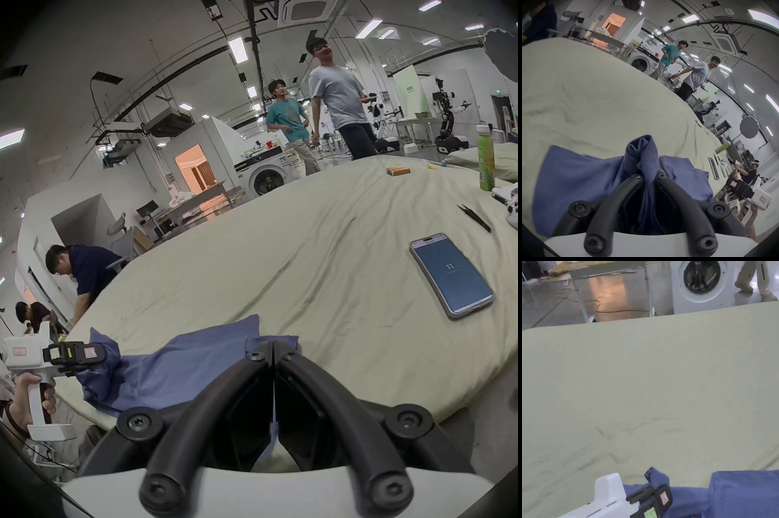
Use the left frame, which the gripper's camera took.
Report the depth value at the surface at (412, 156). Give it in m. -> Its depth is about 2.533 m.
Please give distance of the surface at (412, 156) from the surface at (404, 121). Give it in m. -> I get 1.442 m.
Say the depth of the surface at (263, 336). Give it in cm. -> The surface at (263, 336) sits about 24.5 cm away.
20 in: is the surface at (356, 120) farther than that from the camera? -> yep
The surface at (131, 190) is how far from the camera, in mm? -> About 5339 mm.
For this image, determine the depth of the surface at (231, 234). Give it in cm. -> 70.4 cm.
